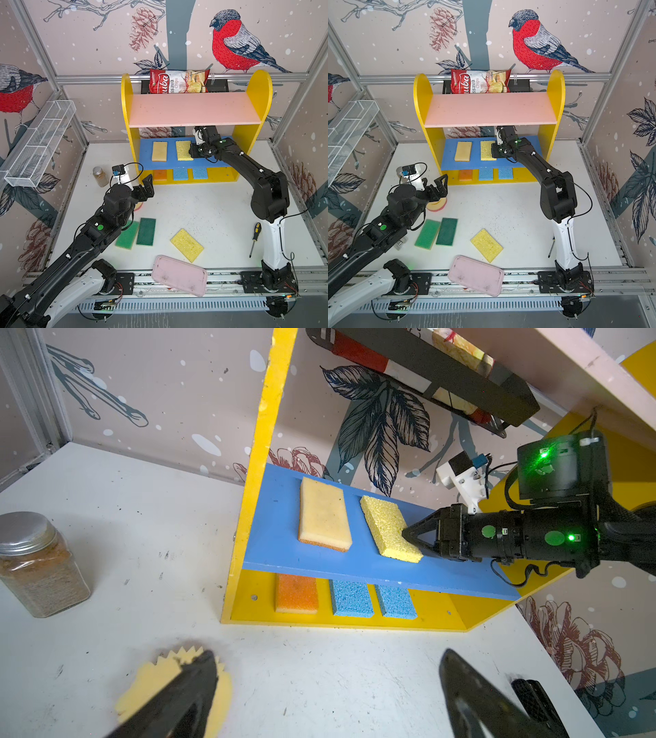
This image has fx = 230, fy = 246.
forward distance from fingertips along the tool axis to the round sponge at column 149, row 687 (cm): 8
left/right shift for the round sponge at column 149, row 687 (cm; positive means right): -18
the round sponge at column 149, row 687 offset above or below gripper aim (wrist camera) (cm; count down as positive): 16
